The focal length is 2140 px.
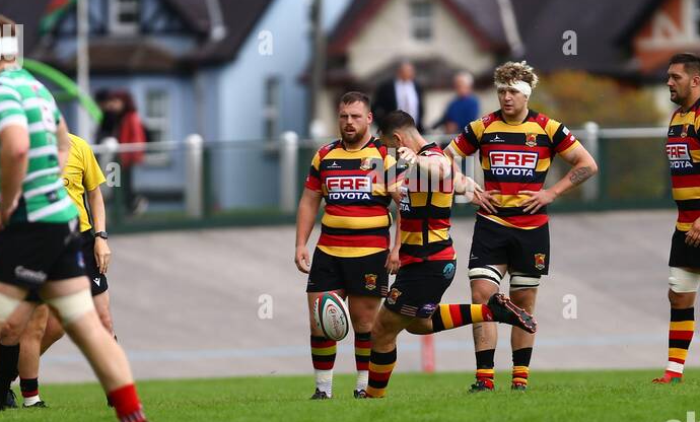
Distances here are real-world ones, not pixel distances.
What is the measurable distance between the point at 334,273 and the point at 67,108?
38.1 meters

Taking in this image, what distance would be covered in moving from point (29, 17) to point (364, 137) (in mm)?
41024

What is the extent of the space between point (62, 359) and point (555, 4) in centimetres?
3101

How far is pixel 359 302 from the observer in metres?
13.8

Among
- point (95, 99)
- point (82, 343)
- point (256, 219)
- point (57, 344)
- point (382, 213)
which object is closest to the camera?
point (82, 343)

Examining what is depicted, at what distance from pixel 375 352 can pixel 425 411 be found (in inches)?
71.5

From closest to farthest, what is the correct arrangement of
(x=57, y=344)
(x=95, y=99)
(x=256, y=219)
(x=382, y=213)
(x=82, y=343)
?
(x=82, y=343)
(x=382, y=213)
(x=57, y=344)
(x=256, y=219)
(x=95, y=99)

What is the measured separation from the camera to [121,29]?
2077 inches

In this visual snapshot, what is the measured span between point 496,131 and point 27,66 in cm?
2609

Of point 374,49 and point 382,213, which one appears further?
point 374,49

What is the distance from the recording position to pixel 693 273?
46.1ft

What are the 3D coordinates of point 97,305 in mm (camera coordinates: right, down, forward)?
(-1647, 620, 14034)

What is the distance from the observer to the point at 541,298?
92.1 ft

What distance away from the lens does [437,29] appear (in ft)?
172

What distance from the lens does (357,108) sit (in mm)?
13587

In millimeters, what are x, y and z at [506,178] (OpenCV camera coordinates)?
(1018, -214, 13866)

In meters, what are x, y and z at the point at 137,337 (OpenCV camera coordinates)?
(-2.56, 1.52, 25.85)

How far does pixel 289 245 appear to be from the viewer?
30056 mm

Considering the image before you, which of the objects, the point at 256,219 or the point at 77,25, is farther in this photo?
the point at 77,25

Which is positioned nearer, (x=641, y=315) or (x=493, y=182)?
(x=493, y=182)

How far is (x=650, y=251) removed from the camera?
101ft

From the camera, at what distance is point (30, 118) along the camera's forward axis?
10.5 metres

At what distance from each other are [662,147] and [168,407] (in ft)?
64.0
